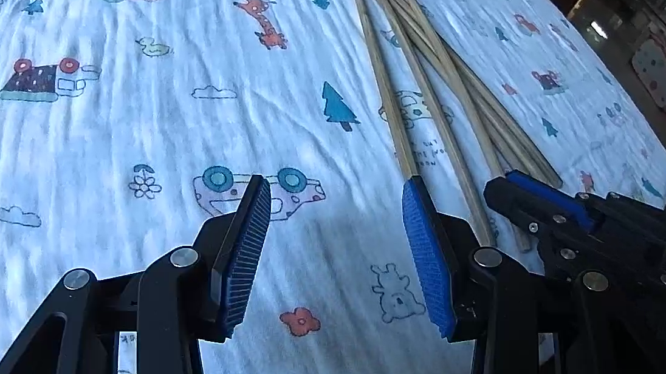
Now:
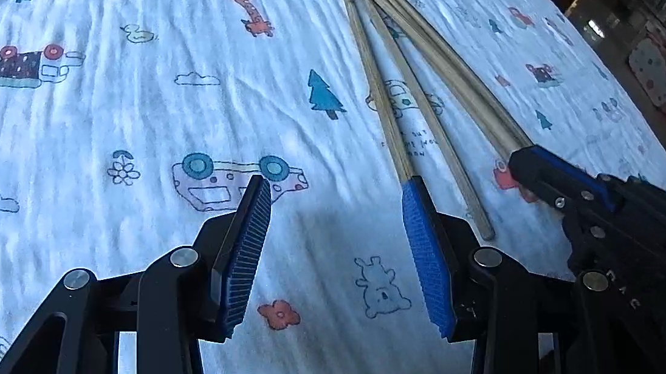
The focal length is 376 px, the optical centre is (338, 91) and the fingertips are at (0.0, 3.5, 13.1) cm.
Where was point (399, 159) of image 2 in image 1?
[408, 168]
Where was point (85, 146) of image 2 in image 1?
[106, 160]
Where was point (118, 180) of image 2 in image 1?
[140, 194]
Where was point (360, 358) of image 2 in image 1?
[377, 361]
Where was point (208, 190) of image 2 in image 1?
[228, 203]
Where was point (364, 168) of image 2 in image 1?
[378, 178]
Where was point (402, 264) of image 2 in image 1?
[411, 268]
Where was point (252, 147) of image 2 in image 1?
[270, 160]
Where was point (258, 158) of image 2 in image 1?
[276, 170]
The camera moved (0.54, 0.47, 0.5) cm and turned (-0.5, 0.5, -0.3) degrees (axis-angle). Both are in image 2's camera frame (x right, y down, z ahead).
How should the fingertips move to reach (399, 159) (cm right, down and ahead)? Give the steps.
In image 1: (408, 168)
Lens distortion: small
With the camera's turn undone = (408, 168) rotated by (0.5, -0.5, 0.3) degrees = (404, 165)
Shift in y = 165 − 159 = 6 px, too small to triangulate
Depth ≈ 18.0 cm
Right of the camera ≈ 3.0 cm
Down from the camera ≈ 3.4 cm
Offset = (right, down, depth) − fingertips = (3.0, 3.4, 18.0) − (0.0, 3.5, 13.1) = (3.0, -0.1, 4.9) cm
Between the fingers? no
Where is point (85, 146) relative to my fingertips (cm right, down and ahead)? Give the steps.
In image 1: (106, 160)
Lens distortion: too large to triangulate
Depth ≈ 12.8 cm
Right of the camera ≈ -10.4 cm
Down from the camera ≈ 2.3 cm
Offset = (right, down, depth) − fingertips = (-10.4, 2.3, 12.8) − (0.0, 3.5, 13.1) = (-10.4, -1.2, -0.3) cm
Between the fingers? no
